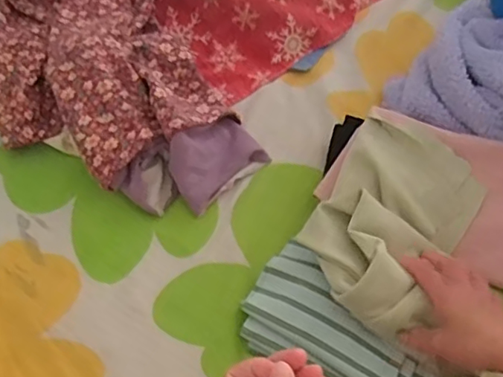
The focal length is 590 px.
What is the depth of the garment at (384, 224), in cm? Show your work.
Edges: (438, 140), (345, 308)
True size ≈ 20.1 cm
Apparent size = √((438 - 345)² + (308 - 140)²) = 192 px
Distance = focal length × true size / apparent size = 590 × 20.1 / 192 = 61.8 cm
